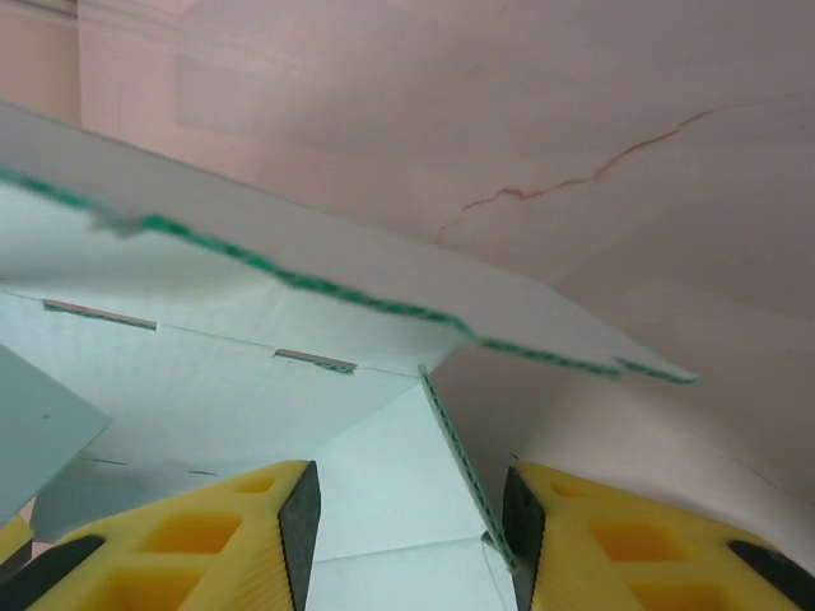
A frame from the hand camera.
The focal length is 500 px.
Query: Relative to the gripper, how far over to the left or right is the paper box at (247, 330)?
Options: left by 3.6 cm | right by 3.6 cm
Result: left by 3.6 cm
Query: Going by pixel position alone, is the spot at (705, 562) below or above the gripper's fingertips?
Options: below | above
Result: below
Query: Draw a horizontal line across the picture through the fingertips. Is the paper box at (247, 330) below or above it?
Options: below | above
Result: above
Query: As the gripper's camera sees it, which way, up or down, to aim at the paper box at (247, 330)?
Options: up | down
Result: up
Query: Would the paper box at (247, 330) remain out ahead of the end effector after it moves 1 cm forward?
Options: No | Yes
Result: Yes
